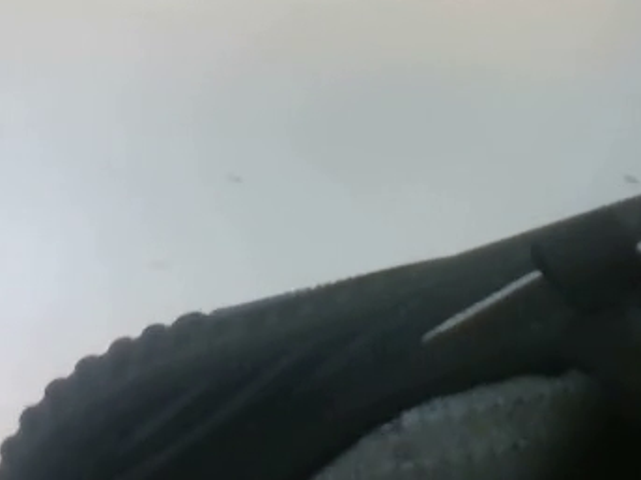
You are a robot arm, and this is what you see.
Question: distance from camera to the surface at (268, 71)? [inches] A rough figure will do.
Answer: 20 inches

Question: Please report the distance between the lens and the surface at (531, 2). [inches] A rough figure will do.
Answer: 18 inches

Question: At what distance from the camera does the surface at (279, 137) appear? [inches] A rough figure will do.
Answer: 19 inches

